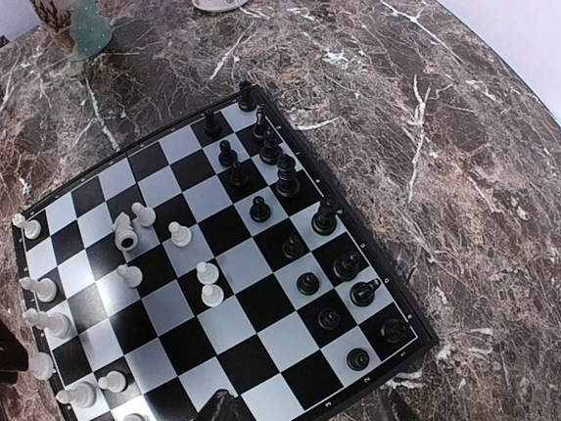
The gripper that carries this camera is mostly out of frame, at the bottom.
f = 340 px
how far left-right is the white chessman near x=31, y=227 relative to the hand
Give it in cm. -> 24.3 cm left
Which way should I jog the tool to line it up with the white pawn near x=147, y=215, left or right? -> left
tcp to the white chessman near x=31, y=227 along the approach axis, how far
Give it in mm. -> 148 mm
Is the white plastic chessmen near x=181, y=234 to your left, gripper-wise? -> yes
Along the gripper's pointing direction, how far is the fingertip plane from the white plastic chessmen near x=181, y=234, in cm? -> 15.0 cm
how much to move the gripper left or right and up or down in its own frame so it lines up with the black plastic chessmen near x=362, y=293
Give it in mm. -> 38 mm right / 42 mm down
